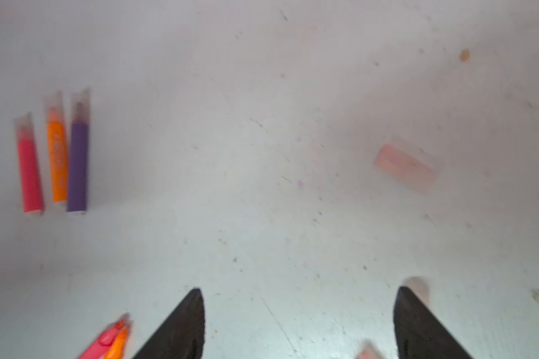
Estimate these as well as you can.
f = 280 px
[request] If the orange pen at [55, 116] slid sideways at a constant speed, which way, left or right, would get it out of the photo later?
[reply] Right.
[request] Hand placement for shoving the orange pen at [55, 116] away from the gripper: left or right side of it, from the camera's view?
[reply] Right.
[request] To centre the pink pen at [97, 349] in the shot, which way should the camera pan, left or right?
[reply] Left.
